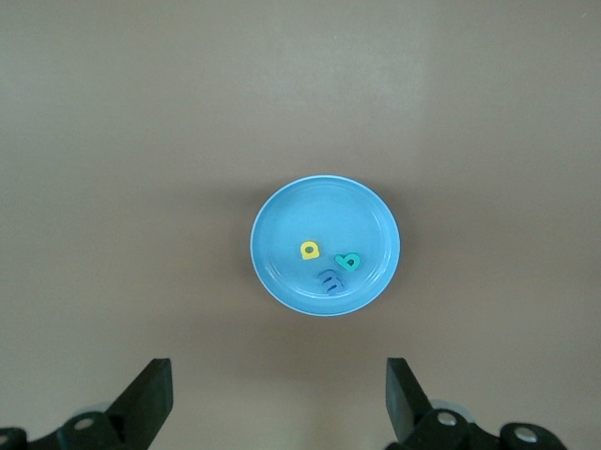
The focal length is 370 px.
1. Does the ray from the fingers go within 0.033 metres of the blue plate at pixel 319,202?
no
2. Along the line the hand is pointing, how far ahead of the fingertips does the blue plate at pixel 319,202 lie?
32.9 centimetres
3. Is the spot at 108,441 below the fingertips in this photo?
yes
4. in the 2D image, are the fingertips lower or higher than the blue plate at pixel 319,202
lower
